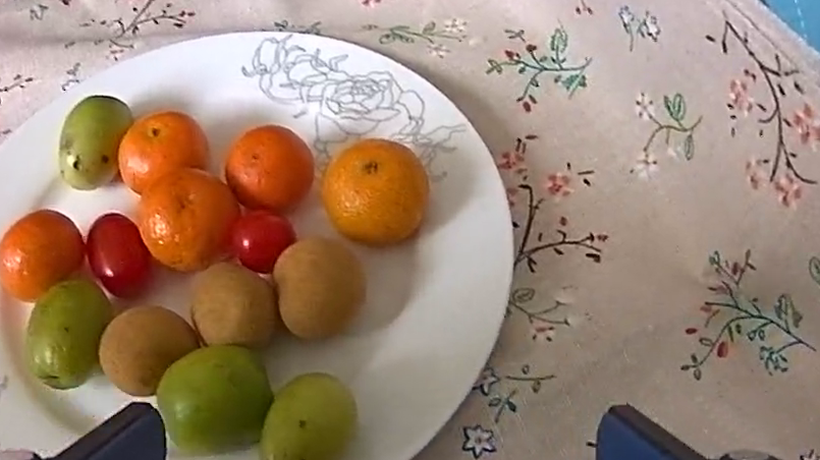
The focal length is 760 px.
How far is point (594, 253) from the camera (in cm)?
24.5
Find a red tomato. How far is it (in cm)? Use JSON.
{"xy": [263, 234], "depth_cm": 22.9}
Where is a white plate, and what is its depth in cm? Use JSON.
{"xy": [416, 353], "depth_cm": 21.9}
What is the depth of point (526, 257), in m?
0.247
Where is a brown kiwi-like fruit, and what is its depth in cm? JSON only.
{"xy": [144, 340], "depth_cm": 20.8}
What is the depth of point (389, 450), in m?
0.199
